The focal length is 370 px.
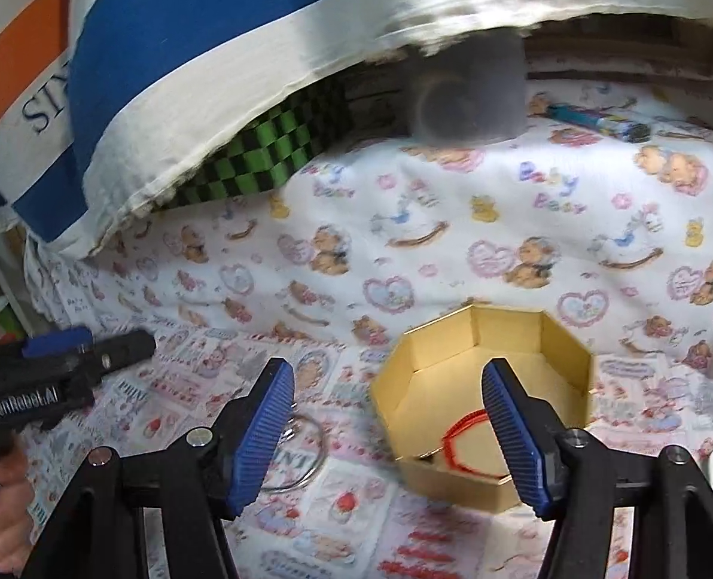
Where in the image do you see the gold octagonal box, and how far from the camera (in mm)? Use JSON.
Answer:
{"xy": [439, 394], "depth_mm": 228}

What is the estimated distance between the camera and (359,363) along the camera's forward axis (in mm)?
273

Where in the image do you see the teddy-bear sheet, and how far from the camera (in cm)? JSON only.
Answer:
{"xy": [509, 237], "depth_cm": 19.8}

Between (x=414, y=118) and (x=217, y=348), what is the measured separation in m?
0.260

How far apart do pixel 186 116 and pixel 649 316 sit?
294 millimetres

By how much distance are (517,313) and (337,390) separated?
0.135 metres

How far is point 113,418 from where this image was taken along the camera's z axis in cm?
27.1

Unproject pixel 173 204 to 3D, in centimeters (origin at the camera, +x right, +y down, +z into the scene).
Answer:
(-13.8, -6.1, 24.6)

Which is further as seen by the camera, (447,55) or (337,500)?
(337,500)

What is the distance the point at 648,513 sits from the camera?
49mm

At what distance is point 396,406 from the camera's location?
226 mm

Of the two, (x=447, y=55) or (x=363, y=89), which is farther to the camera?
(x=363, y=89)

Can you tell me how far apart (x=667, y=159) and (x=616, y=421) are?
0.153m

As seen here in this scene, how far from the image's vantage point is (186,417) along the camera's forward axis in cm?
26.1

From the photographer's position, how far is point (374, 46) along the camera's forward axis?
13.0 centimetres

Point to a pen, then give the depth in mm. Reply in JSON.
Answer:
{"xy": [599, 120], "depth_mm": 164}

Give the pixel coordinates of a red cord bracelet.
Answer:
(464, 443)

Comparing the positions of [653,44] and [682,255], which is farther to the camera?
[653,44]

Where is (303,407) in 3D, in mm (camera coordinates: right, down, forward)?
(-39, 84, 252)

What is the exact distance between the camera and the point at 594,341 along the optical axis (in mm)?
216

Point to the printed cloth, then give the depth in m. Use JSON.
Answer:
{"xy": [365, 524], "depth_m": 0.167}

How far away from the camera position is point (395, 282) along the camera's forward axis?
24.5cm
